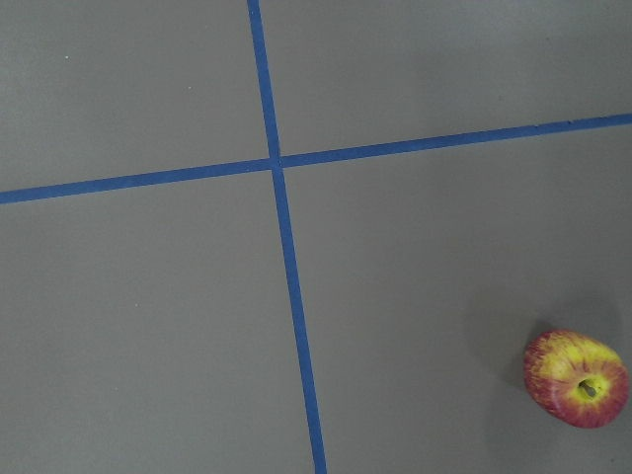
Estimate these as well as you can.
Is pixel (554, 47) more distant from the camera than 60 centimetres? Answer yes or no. No
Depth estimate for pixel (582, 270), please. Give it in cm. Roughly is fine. 41 centimetres
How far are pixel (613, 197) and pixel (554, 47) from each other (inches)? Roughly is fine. 6 inches
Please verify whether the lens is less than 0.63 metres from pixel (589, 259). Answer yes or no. Yes
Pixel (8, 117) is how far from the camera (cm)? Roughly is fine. 38 centimetres
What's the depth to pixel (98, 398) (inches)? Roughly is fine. 15 inches
